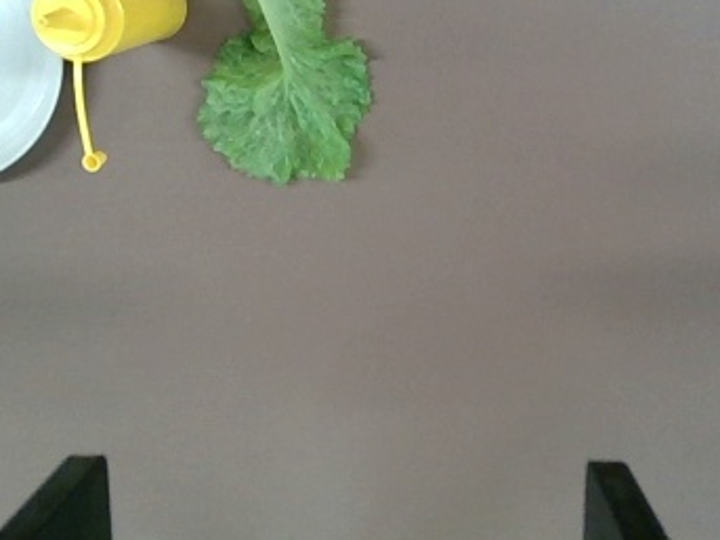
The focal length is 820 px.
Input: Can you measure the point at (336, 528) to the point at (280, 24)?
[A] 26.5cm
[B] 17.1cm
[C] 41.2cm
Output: [C]
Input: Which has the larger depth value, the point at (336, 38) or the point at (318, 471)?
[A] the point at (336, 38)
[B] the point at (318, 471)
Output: [B]
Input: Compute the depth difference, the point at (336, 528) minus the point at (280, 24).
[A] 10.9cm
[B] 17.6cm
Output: [B]
